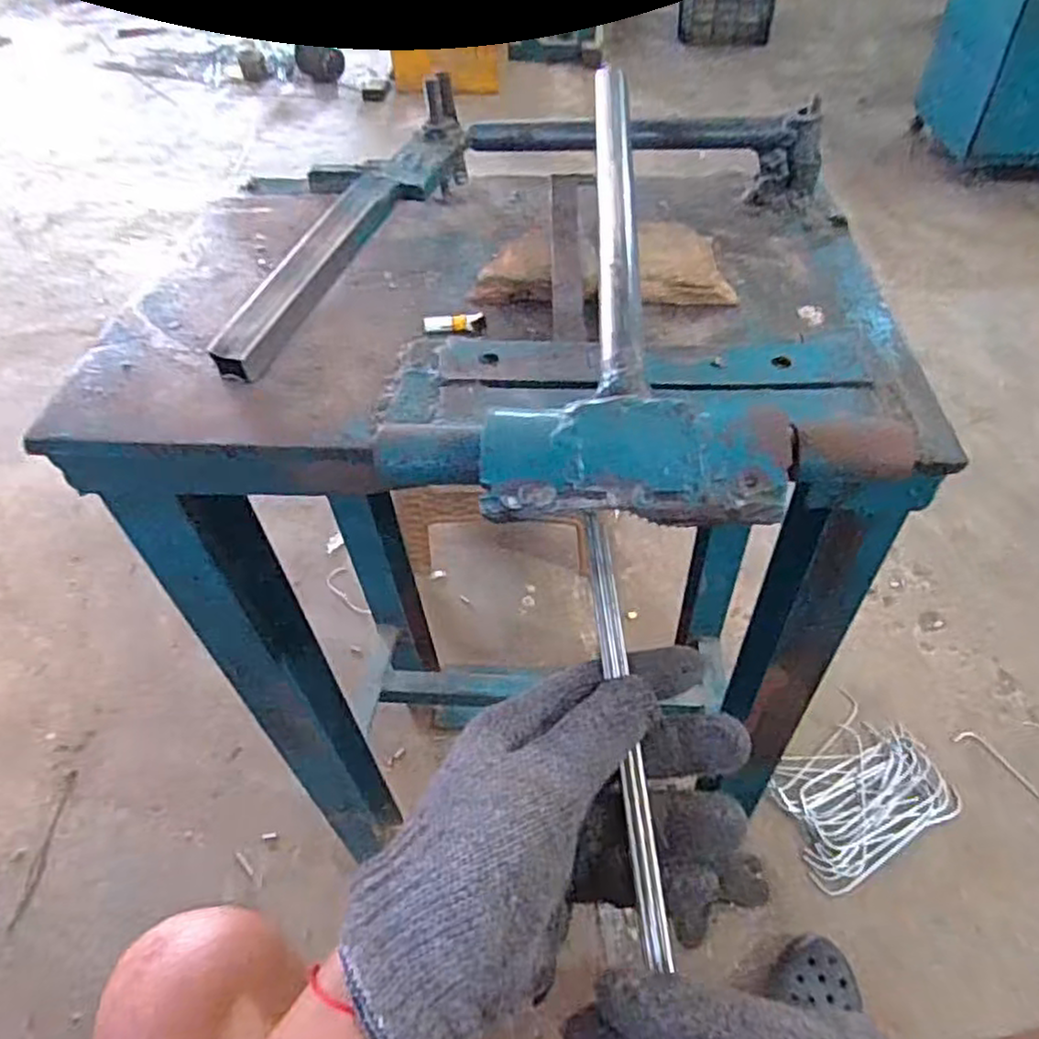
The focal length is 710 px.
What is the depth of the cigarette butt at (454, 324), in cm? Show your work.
Endpoints: (423, 329), (486, 322)
Physical span ≈ 3.3 cm
Span in pixels = √((486 - 423)² + (329 - 322)²) = 63 px
Depth = focal length × physical span / span in pixels = 710 × 3.3 / 63 = 37.2 cm
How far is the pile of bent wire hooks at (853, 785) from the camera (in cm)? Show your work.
Endpoints: (801, 858), (932, 760)
Physical span ≈ 21.5 cm
Span in pixels = √((932 - 801)² + (858 - 760)²) = 164 px
Depth = focal length × physical span / span in pixels = 710 × 21.5 / 164 = 93.1 cm
